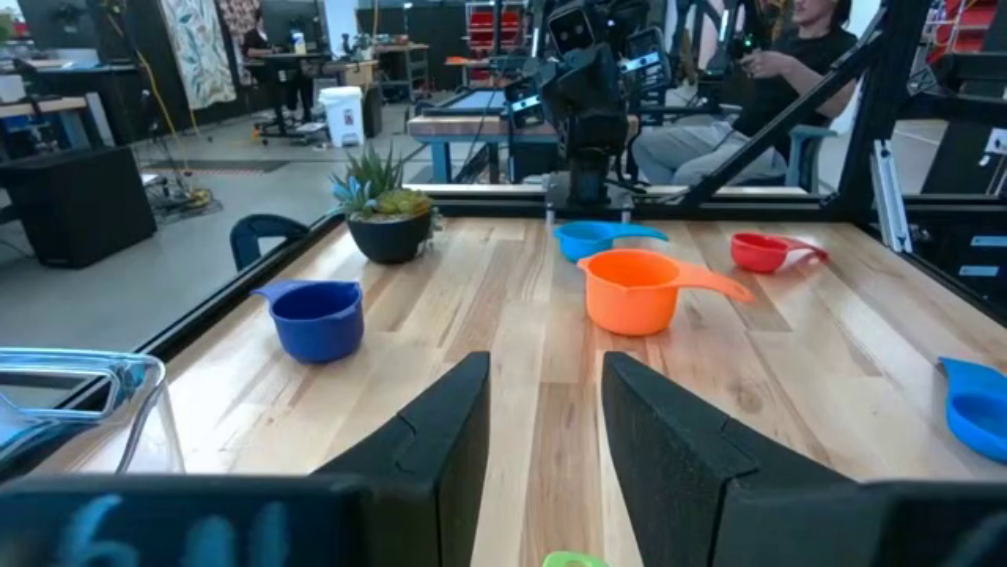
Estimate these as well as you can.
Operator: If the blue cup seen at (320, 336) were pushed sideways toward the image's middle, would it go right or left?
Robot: right
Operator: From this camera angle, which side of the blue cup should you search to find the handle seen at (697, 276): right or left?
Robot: right
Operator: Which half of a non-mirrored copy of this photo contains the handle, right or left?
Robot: right
